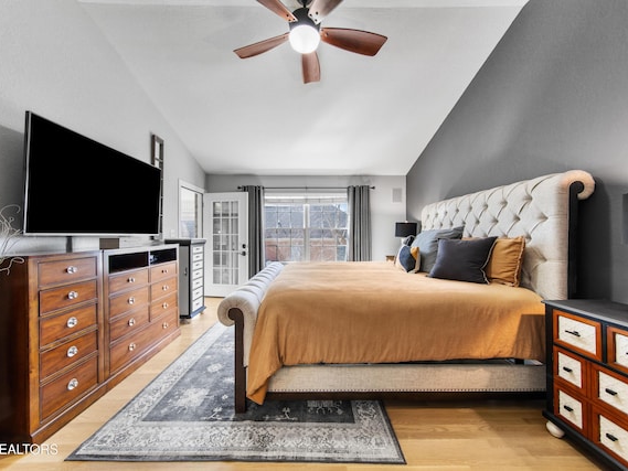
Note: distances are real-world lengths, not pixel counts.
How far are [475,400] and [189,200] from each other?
6177mm

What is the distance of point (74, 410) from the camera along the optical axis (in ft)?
5.52

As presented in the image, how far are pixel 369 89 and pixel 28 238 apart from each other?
3274mm

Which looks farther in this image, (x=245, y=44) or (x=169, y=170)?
(x=169, y=170)

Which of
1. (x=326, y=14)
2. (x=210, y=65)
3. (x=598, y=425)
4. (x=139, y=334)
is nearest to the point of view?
(x=598, y=425)

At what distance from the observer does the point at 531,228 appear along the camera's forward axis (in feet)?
6.70

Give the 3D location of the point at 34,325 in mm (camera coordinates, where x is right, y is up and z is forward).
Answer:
(-1469, -476, 1467)

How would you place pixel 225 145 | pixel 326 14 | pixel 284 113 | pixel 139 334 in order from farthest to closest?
pixel 225 145 > pixel 284 113 > pixel 139 334 > pixel 326 14

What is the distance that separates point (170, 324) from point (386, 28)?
11.4 ft

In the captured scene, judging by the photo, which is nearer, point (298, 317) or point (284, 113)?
point (298, 317)

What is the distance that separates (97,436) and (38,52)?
2.48 m

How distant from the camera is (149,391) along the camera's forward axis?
1950mm

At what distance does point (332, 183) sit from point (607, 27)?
3699 mm

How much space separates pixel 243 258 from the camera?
489 cm

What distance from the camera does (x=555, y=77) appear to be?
209 cm

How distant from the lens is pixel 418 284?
2.01 metres

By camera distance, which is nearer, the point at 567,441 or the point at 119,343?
the point at 567,441

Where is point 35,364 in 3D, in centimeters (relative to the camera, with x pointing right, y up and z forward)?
(-147, -68, 147)

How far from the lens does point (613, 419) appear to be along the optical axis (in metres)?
1.25

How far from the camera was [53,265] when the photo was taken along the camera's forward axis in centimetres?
158

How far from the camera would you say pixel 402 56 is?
2.76 meters

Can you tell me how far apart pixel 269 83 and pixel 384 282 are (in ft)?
7.93

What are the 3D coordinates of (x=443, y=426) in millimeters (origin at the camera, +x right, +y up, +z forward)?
(732, -1084, 1608)
